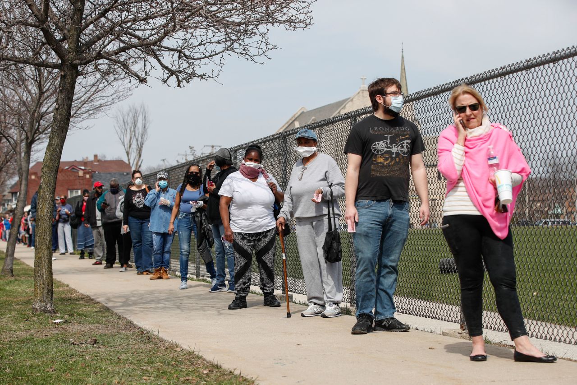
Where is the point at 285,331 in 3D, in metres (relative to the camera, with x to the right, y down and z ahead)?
(-0.03, 1.30, 6.36)

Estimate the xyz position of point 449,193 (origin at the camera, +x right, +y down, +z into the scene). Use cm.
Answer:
(116, 1, 488)

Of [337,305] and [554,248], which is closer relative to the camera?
[554,248]

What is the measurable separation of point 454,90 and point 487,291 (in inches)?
177

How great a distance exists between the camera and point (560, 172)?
16.4ft

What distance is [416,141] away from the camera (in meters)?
6.14

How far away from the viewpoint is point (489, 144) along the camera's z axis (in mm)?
4734

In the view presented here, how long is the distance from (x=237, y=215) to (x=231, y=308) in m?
1.13

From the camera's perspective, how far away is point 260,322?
6938 mm

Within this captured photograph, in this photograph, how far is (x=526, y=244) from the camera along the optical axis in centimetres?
580

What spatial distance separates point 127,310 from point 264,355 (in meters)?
3.56

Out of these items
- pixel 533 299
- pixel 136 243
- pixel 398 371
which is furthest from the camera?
pixel 136 243

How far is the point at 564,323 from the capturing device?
5512 millimetres

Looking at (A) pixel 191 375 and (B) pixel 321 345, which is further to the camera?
(B) pixel 321 345

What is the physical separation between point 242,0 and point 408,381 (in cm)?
459

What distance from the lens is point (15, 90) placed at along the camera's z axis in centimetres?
1555

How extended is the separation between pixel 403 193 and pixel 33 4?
4485mm

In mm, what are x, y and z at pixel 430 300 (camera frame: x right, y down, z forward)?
(1537, 1173, 7355)

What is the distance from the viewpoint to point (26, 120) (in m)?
18.0

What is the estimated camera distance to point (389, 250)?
6.15 metres

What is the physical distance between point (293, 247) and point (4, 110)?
9881 millimetres

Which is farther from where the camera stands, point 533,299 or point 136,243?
point 136,243

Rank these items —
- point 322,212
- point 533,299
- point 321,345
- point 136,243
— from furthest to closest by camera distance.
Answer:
point 136,243 > point 533,299 > point 322,212 > point 321,345
